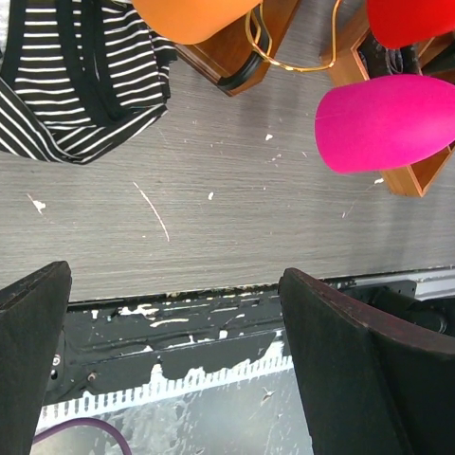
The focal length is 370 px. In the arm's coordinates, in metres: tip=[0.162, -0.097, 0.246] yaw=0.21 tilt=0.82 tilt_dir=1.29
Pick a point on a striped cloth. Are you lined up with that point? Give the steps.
Striped cloth: pixel (79, 85)
Where the gripper would land if lowered vertically: (65, 205)
Error right in the image: about 0.012 m
Error up in the image: about 0.108 m
Image right, in the arm's axes = (cos(yaw), sin(yaw)) = (cos(0.21), sin(0.21)) = (0.978, 0.208)
Image up, in the arm's axes = (-sin(yaw), cos(yaw)) = (-0.208, 0.978)
Move = error right * image right + error up * image up = 0.012 * (0.978, 0.208) + 0.108 * (-0.208, 0.978) = (-0.011, 0.108) m
Goal = tip + move = (0.162, -0.097) + (-0.011, 0.108) = (0.151, 0.011) m
Distance to move = sqrt((-0.011)^2 + 0.108^2) = 0.109 m
Lined up (within 0.02 m)? 0.109 >= 0.02, so no
